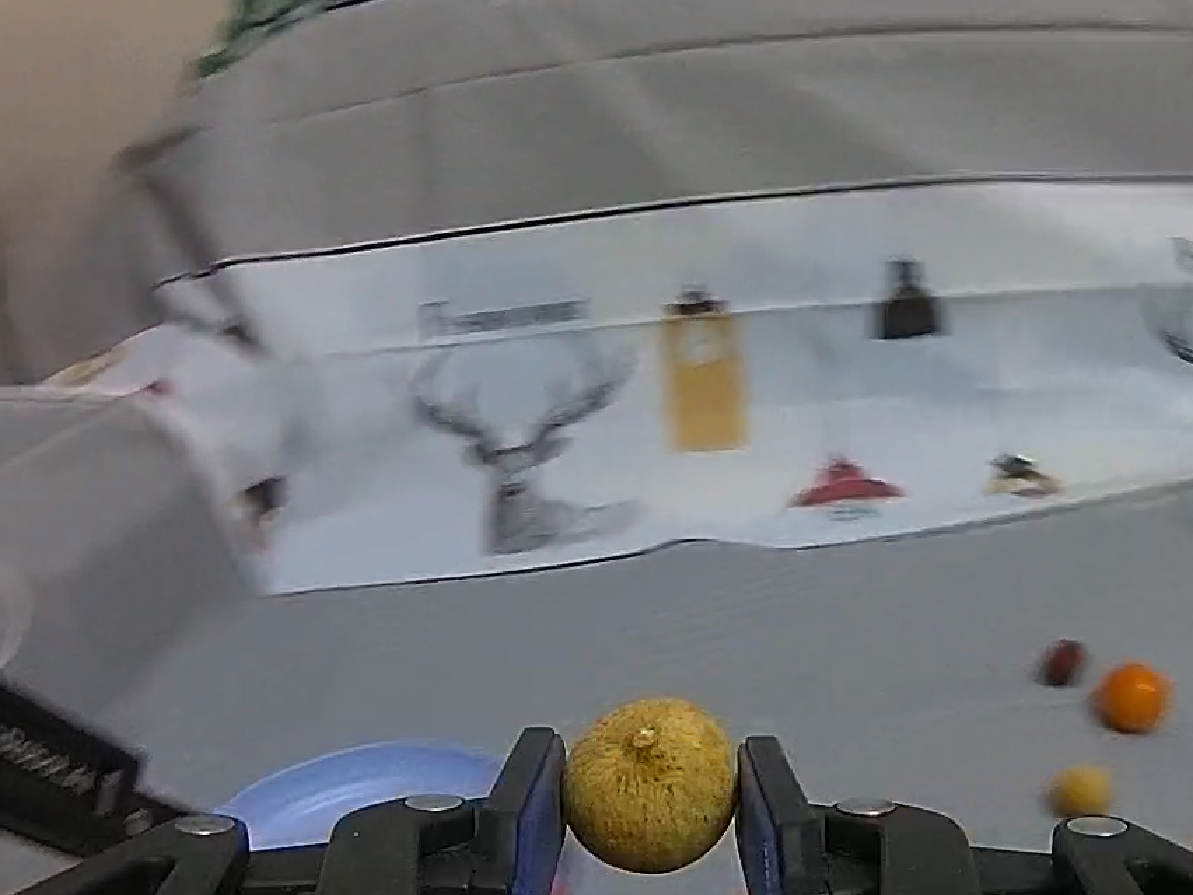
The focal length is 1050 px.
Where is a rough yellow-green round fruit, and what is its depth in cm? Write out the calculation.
Position in the image: (650, 787)
Edge pixels: (650, 698), (650, 874)
Size in the image = 874 - 698 = 176 px
Real size ≈ 2.2 cm
Depth = focal length · real size / size in the image = 1050 · 2.2 / 176 = 13.1 cm
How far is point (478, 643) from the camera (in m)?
0.677
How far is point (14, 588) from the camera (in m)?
0.509
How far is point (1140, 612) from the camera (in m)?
0.608
